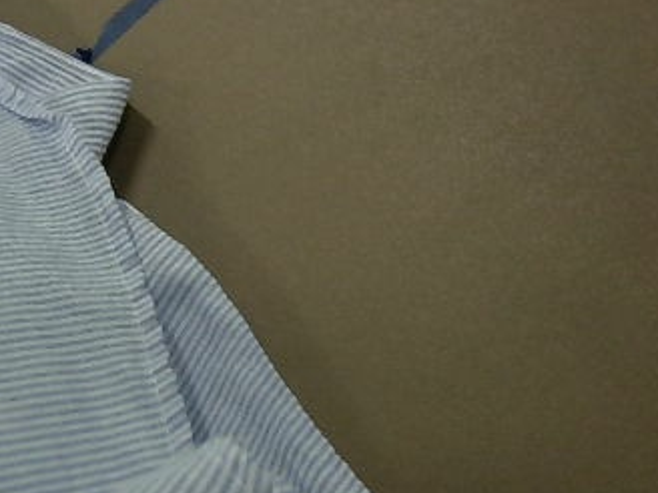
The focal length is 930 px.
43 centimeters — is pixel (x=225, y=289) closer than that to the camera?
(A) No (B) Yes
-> B
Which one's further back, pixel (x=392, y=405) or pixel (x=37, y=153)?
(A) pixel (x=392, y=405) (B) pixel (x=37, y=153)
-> B
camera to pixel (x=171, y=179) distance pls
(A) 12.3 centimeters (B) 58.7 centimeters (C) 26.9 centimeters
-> C
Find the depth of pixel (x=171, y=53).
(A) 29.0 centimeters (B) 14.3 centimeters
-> A
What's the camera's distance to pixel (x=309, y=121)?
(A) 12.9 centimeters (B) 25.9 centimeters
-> B
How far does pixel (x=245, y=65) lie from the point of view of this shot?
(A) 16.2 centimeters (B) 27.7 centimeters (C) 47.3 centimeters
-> B
